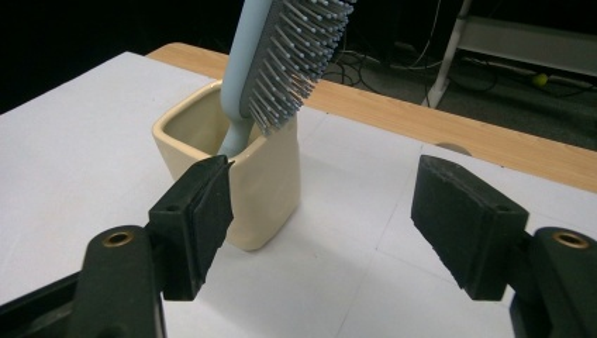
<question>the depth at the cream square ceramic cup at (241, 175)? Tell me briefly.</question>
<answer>Along the camera's viewing axis, the cream square ceramic cup at (241, 175) is 18.7 cm out.</answer>
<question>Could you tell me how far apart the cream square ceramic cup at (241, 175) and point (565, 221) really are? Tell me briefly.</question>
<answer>Straight-line distance, the cream square ceramic cup at (241, 175) to point (565, 221): 28.0 cm.</answer>
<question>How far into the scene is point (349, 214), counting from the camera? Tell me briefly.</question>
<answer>Relative to the camera, point (349, 214) sits at a depth of 27.9 cm.</answer>
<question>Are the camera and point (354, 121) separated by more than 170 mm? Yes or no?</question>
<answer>Yes.</answer>
